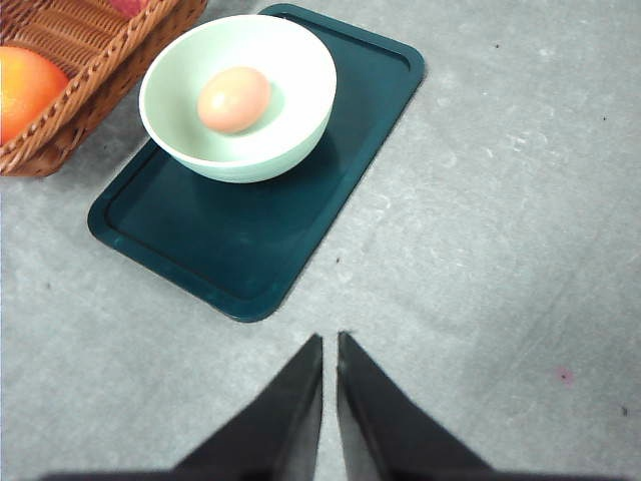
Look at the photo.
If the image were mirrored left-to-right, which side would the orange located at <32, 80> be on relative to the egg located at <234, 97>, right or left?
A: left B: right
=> B
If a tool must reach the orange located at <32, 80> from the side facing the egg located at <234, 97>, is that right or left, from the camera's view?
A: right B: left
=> A
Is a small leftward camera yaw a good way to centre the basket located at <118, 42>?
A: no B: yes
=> B
